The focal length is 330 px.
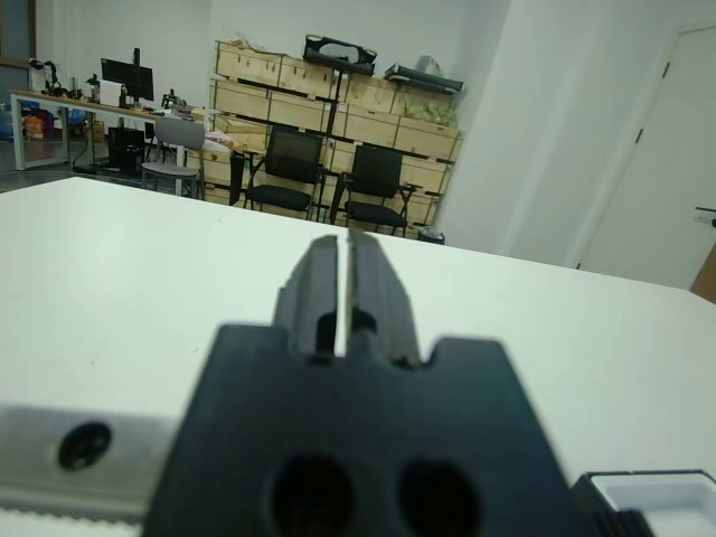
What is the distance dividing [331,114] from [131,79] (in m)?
2.079

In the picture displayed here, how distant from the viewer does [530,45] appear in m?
2.018

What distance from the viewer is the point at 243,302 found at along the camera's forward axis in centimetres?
32.5

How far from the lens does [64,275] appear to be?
12.02 inches

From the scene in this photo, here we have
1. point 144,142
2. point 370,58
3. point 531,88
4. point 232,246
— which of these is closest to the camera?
point 232,246

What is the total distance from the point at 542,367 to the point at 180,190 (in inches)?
99.08

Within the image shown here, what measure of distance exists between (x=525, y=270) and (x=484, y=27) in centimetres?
238.5

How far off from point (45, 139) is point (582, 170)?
4980 mm

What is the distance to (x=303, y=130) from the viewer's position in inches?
95.75

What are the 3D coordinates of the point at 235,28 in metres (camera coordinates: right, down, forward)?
(-0.845, -1.988, 2.699)

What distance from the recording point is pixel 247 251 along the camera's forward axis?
0.447 metres

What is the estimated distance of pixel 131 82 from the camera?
9.936 ft

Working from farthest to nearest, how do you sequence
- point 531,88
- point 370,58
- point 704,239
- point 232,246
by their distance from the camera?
point 370,58 → point 531,88 → point 704,239 → point 232,246

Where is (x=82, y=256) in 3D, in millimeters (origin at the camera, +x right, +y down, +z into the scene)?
(-267, -14, 343)

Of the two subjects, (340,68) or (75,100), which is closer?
(340,68)

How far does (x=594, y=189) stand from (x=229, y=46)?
109.01 inches

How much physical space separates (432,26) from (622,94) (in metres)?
1.464

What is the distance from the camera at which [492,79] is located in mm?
2106

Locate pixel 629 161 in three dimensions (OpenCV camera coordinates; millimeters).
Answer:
(1862, -696, 2083)

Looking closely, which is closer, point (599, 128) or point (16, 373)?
point (16, 373)

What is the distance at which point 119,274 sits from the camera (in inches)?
12.81

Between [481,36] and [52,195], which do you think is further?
[481,36]

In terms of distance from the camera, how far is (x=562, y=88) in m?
2.077
